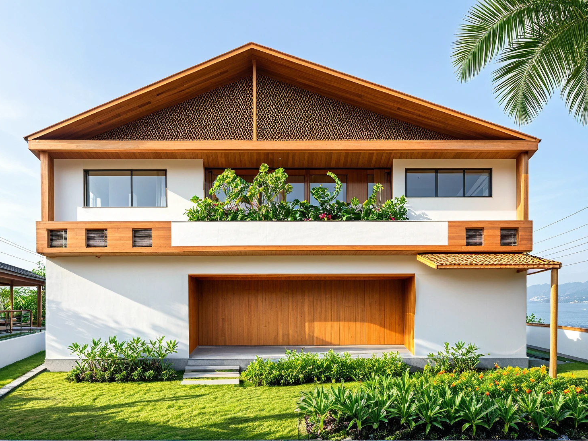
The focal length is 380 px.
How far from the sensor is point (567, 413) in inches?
247

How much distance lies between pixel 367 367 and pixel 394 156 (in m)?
6.04

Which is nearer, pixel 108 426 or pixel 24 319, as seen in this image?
pixel 108 426

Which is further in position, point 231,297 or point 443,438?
point 231,297

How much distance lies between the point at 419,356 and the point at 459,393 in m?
3.77

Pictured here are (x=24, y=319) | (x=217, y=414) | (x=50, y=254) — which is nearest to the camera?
(x=217, y=414)

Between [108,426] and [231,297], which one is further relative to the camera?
[231,297]

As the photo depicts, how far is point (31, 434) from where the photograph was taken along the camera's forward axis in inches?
261

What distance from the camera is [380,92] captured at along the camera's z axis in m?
10.7

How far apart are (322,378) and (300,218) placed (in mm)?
4236

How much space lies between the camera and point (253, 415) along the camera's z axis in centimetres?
730

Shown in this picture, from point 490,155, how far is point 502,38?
12.0 ft

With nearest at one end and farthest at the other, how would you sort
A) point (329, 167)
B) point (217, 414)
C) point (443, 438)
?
point (443, 438)
point (217, 414)
point (329, 167)

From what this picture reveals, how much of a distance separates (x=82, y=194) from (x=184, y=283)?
4128 mm

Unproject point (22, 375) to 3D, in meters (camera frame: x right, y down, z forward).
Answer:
(-7.29, 4.15, 10.12)

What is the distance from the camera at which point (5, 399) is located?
331 inches

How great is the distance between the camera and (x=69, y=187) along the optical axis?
11.2m

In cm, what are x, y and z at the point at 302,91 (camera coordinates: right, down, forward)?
(25, -387, 1142)

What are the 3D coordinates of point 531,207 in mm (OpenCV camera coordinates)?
(7802, -417, 12517)

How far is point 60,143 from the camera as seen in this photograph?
10378 millimetres

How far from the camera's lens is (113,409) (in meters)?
7.72

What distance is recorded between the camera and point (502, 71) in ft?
30.6

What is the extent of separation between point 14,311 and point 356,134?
1502 cm
